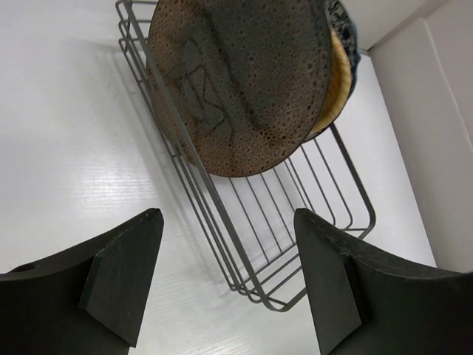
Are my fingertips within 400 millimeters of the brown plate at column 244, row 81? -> yes
